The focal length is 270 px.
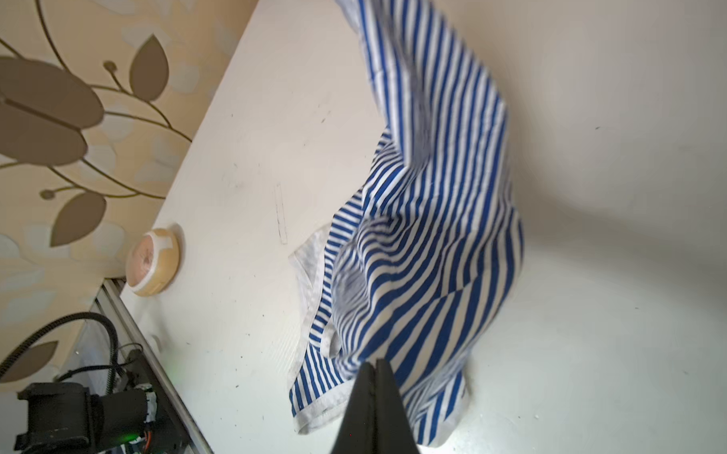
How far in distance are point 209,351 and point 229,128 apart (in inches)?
14.13

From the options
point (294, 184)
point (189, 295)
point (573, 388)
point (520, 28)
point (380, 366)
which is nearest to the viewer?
point (380, 366)

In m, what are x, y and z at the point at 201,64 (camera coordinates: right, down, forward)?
(-0.349, -0.329, 0.588)

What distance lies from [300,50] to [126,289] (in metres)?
0.548

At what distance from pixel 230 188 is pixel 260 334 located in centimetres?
23.4

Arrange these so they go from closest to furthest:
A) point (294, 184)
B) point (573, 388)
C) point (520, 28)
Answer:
point (573, 388)
point (520, 28)
point (294, 184)

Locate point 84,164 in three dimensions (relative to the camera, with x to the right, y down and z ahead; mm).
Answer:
(-511, -109, 511)

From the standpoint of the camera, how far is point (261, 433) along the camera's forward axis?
32.3 cm

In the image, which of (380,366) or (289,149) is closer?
(380,366)

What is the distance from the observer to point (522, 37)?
27.3 centimetres

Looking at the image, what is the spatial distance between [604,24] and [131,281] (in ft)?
2.326

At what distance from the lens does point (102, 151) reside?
20.58 inches

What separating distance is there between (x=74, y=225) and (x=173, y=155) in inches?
8.29

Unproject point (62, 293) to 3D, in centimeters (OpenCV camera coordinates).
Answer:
(-59.5, 12.3, 55.8)

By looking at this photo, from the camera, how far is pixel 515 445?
0.676ft

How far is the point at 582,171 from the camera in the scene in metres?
0.223

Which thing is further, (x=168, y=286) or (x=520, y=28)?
(x=168, y=286)

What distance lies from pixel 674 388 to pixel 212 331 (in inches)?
19.24

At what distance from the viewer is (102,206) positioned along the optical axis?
1.814 ft

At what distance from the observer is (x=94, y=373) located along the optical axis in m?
0.511

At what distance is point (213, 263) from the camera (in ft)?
1.435

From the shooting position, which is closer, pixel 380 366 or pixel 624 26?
pixel 380 366

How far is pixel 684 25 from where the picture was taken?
0.692 ft
